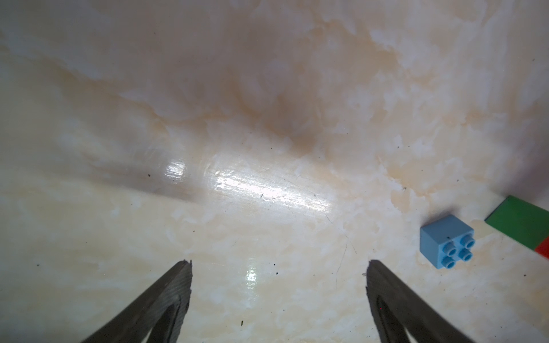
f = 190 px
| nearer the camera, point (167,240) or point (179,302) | Point (179,302). |
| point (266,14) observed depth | 3.5 in. |
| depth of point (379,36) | 4.0 in. |
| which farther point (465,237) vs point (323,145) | Point (465,237). |
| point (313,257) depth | 6.3 in. |
